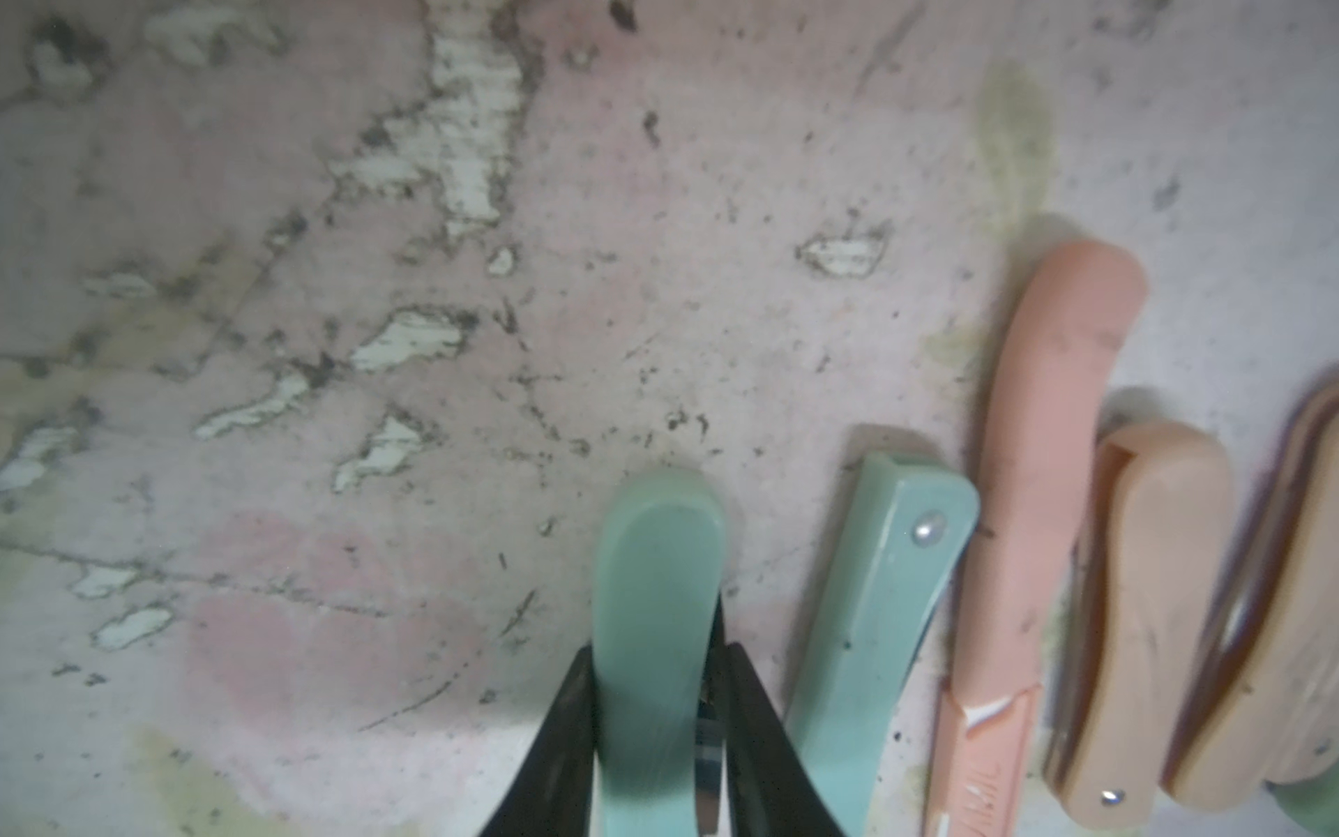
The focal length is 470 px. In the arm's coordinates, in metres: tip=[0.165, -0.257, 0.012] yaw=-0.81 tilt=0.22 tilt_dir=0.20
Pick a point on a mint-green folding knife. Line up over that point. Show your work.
Mint-green folding knife: at (660, 543)
Where the gripper would land: (663, 675)
Offset right in the picture ≈ -0.001 m
Offset up in the picture ≈ 0.031 m
Picture right, in the arm's axes = (cos(yaw), sin(yaw)) = (cos(-0.81), sin(-0.81)) = (0.689, -0.724)
Picture up, in the arm's axes = (-sin(yaw), cos(yaw)) = (0.724, 0.689)
Move = offset right × picture right + offset up × picture up = -0.001 × (0.689, -0.724) + 0.031 × (0.724, 0.689) = (0.022, 0.022) m
New position = tip + move = (0.165, -0.257) + (0.022, 0.022) = (0.187, -0.235) m
Distance to move = √(0.022² + 0.022²) = 0.031 m
Lined up before the move (within 0.02 m)? 0.031 ≥ 0.02, so no
